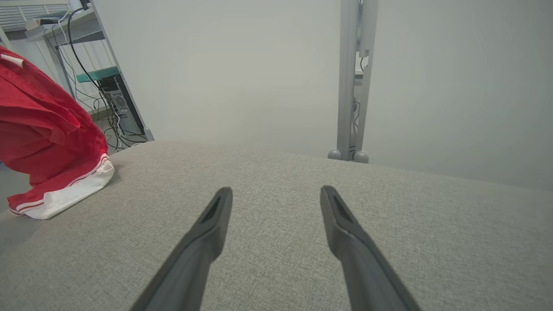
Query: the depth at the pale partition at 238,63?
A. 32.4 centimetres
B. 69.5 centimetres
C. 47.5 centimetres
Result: B. 69.5 centimetres
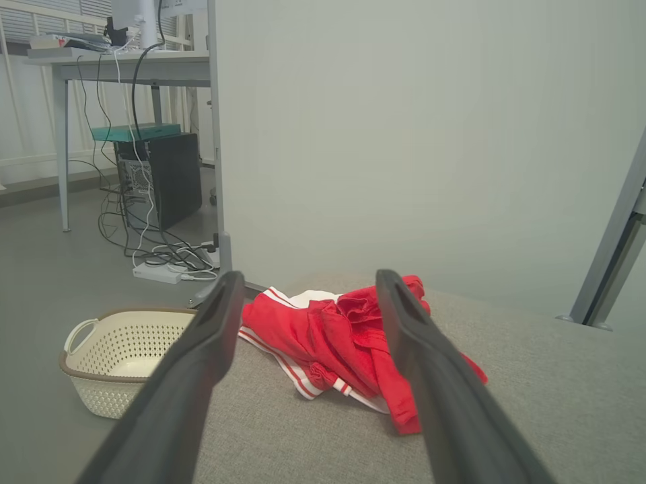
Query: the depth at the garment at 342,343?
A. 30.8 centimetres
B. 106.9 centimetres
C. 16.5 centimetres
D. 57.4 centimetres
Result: A. 30.8 centimetres
